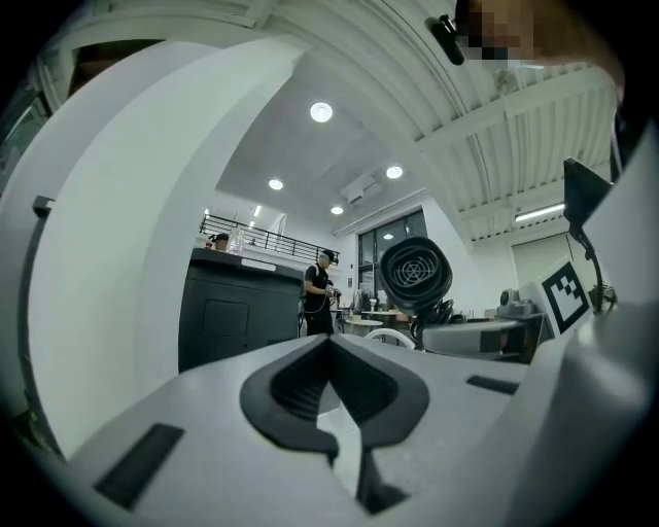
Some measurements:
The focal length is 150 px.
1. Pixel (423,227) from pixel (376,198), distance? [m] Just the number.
2.22
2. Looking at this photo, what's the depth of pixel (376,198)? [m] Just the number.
5.94
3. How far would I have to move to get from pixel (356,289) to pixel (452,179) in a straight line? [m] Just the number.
5.35
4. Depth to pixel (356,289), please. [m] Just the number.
6.46
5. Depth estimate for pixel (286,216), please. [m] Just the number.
6.77
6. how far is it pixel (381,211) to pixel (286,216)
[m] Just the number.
4.13
